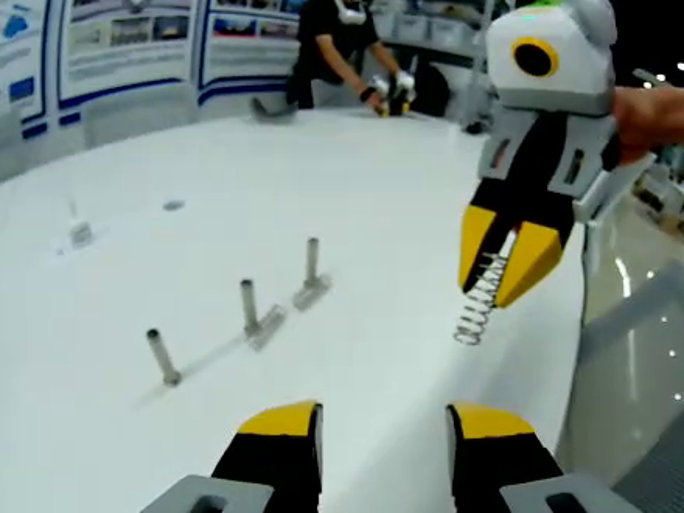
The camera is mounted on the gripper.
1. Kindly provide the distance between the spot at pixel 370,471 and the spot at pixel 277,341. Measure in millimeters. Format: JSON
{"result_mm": 145}
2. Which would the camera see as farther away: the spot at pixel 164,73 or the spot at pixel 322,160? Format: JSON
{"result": "spot at pixel 164,73"}
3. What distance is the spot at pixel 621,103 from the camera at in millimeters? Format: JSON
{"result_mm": 136}
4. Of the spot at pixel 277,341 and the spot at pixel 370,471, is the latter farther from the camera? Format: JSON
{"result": false}
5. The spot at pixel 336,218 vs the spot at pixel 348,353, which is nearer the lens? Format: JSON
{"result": "spot at pixel 348,353"}
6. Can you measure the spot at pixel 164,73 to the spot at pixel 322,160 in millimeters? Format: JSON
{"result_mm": 1730}
